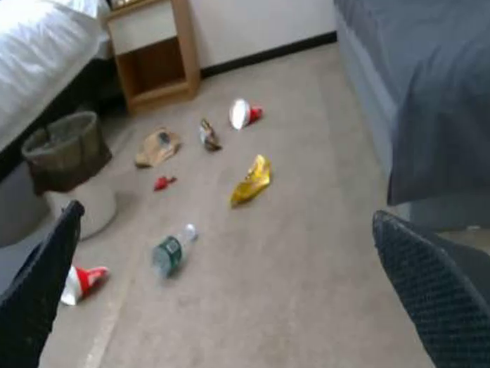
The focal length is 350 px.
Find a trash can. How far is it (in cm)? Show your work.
Pixel: (65, 152)
Endpoints: (35, 191), (103, 167)
Apparent size = √((103 - 35)² + (191 - 167)²) = 72 px
Physical size ≈ 21.6 cm
Depth = focal length × physical size / apparent size = 350 × 21.6 / 72 = 105.0 cm
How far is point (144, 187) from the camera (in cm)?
131.5
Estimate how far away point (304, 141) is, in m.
1.23
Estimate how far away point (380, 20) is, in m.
0.84
